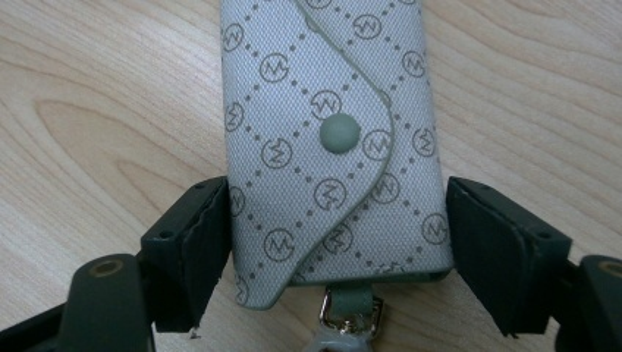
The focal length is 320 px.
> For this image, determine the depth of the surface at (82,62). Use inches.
Estimated at 4.6 inches.
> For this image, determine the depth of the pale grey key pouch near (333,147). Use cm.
7.3 centimeters or so.
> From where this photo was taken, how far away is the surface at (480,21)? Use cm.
Roughly 11.3 centimeters.
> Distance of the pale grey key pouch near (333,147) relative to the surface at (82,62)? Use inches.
roughly 4.2 inches
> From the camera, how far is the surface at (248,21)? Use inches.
Roughly 3.1 inches from the viewpoint.
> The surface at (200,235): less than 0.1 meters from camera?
yes
